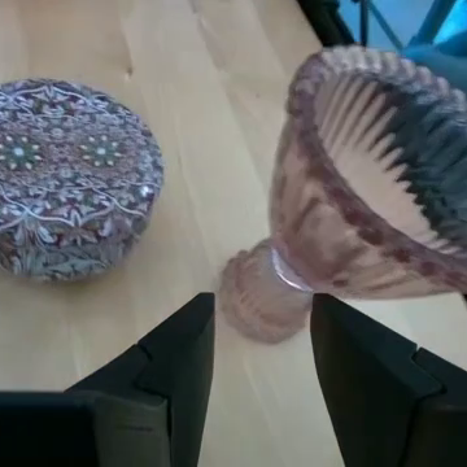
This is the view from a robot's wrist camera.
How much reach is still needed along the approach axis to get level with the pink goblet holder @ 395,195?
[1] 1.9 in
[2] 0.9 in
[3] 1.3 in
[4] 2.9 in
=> [2] 0.9 in
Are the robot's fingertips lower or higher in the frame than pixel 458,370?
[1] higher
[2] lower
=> [1] higher
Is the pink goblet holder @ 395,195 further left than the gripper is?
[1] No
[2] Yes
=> [1] No
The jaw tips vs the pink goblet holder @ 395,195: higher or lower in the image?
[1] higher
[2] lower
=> [2] lower
